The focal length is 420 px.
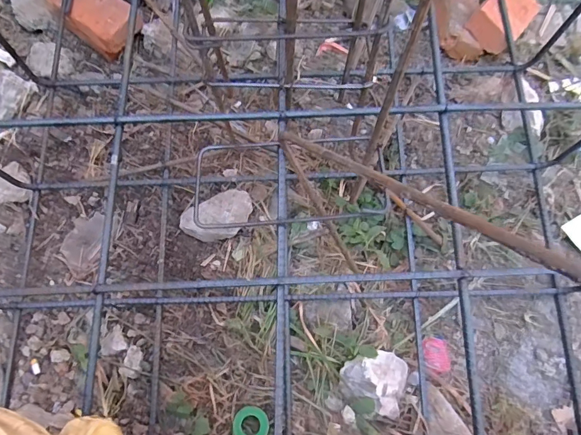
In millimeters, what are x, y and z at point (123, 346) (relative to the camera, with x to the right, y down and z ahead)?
(-229, 176, 572)

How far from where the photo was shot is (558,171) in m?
0.69

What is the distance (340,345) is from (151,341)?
10.13 inches

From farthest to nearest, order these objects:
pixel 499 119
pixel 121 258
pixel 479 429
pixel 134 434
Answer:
pixel 499 119 > pixel 121 258 > pixel 134 434 > pixel 479 429

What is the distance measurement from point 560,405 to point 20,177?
83.3 cm

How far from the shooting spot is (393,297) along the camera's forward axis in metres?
0.59

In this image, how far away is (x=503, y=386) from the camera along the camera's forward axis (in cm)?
57.1

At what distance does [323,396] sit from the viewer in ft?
1.82

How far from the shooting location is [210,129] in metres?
0.72

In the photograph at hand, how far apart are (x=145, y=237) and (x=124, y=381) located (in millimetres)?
205

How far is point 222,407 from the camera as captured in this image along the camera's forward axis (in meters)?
0.55

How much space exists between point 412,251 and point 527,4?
539 mm

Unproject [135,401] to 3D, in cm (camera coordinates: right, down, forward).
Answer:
(-20.2, 23.9, 54.4)

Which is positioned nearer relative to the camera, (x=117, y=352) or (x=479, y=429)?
(x=479, y=429)

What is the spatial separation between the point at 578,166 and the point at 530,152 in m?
0.09

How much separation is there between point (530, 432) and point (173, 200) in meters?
0.58

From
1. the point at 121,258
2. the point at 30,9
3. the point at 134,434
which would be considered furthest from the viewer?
the point at 30,9

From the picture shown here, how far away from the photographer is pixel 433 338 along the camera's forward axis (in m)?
0.59

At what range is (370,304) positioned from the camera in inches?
23.97

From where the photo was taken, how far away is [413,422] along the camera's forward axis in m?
0.56

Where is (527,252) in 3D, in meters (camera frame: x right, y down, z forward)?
(0.122, 0.018, 0.223)

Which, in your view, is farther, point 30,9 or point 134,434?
point 30,9

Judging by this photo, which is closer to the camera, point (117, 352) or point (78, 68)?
point (117, 352)
